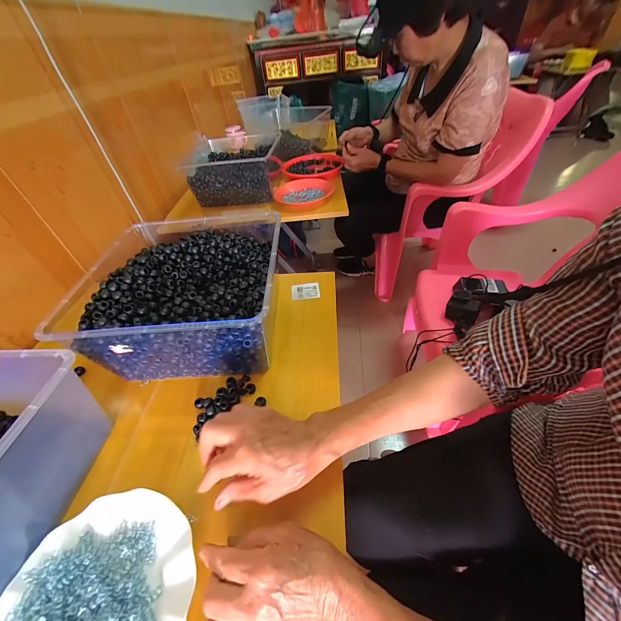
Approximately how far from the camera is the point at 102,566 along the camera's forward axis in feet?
0.954

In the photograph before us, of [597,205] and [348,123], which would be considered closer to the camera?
[597,205]

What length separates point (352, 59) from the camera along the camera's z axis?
218.8cm

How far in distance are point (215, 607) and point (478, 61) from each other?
1135 mm

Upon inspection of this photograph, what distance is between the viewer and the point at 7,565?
28.1 centimetres

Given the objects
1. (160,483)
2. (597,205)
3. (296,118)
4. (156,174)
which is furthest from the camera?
(296,118)

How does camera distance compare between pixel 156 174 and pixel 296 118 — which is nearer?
pixel 156 174

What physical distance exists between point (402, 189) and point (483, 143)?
0.270 m

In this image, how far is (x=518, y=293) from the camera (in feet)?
2.392

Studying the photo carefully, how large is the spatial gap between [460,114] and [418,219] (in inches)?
12.70

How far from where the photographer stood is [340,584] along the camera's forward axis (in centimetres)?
24.2

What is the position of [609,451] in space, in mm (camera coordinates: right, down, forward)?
(297, 140, 277)

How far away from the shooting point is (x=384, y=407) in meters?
0.320

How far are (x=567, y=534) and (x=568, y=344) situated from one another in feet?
0.729

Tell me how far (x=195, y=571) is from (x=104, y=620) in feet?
0.274

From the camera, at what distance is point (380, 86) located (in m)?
2.111

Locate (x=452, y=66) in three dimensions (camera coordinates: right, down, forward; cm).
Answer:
(41.5, -71.3, 81.7)

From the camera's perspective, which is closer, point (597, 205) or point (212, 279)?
point (212, 279)

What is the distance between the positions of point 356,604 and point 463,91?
103.4 centimetres

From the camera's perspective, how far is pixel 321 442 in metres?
0.288

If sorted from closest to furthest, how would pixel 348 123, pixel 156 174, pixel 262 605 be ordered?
1. pixel 262 605
2. pixel 156 174
3. pixel 348 123

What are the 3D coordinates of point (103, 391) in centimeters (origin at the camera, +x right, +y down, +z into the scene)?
(-34.8, 13.6, 47.0)

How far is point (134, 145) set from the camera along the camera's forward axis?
0.833 m
